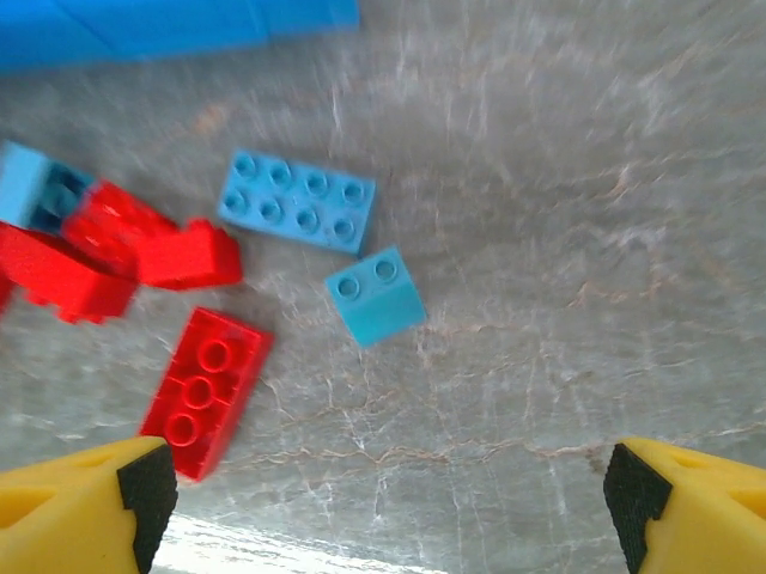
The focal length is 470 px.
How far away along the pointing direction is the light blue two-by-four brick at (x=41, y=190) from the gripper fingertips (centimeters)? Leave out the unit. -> 12.3
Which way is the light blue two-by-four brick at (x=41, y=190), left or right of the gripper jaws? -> left
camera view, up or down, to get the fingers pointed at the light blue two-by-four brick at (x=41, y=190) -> up
